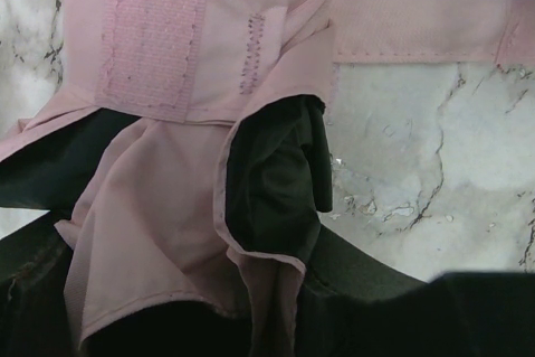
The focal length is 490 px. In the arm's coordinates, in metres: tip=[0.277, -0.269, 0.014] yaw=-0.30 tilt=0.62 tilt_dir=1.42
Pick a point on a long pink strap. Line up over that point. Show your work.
Long pink strap: at (426, 8)
Where the gripper would land: (184, 176)
Gap right in the picture ≈ 0.068 m
Gap up in the picture ≈ 0.054 m
Picture right, in the arm's axes = (cos(yaw), sin(yaw)) = (cos(-0.30), sin(-0.30)) = (0.955, -0.296)
Picture up, in the arm's axes = (-sin(yaw), cos(yaw)) = (0.296, 0.955)
Move = gap right × picture right + gap up × picture up = 0.068 × (0.955, -0.296) + 0.054 × (0.296, 0.955) = (0.081, 0.031) m
Goal = tip + move = (0.277, -0.269) + (0.081, 0.031) = (0.358, -0.238) m
Distance to move = √(0.081² + 0.031²) = 0.087 m
Lined up before moving (within 0.02 m)? 0.087 ≥ 0.02, so no
